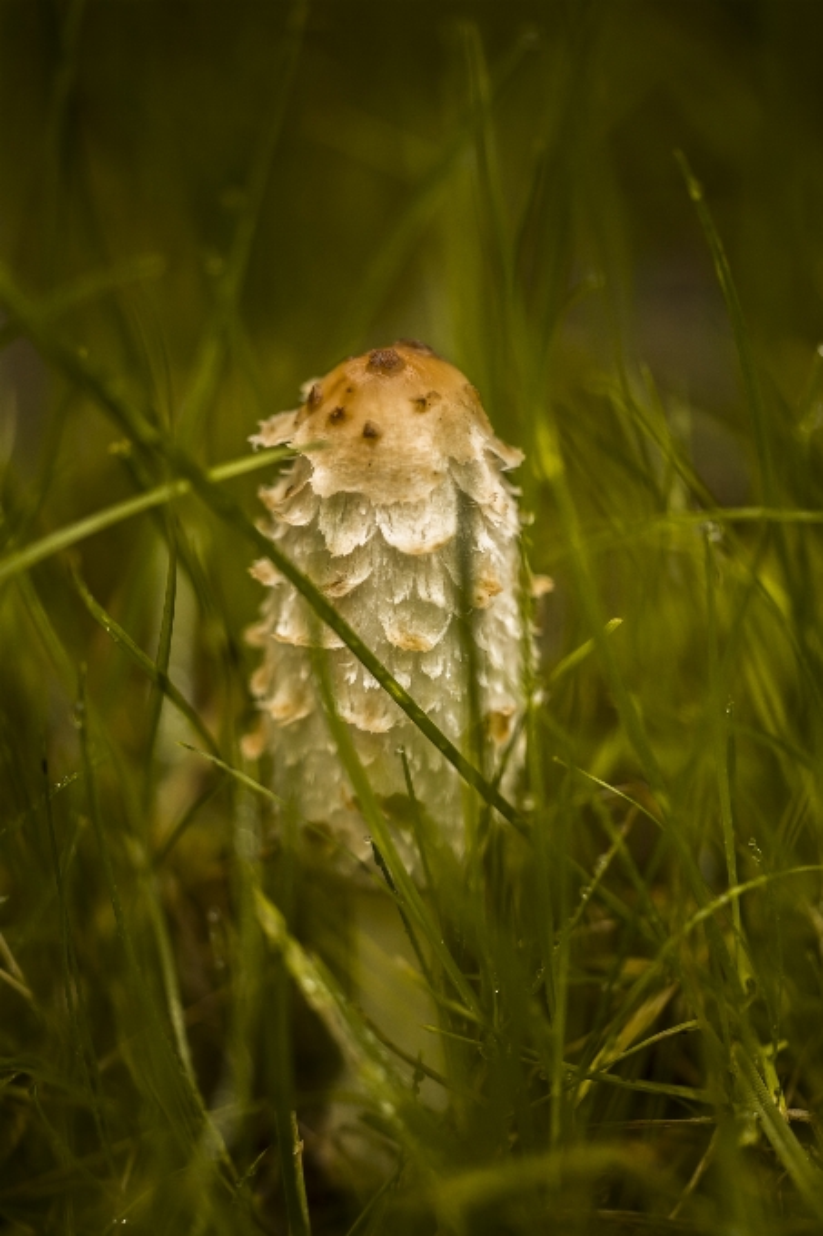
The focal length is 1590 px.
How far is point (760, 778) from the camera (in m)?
0.29
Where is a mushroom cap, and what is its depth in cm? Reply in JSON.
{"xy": [387, 426], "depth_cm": 24.9}
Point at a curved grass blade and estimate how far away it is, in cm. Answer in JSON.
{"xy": [144, 662], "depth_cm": 24.8}
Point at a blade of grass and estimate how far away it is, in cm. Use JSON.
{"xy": [387, 838], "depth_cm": 23.4}
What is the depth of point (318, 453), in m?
0.25
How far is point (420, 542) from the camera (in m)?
0.25
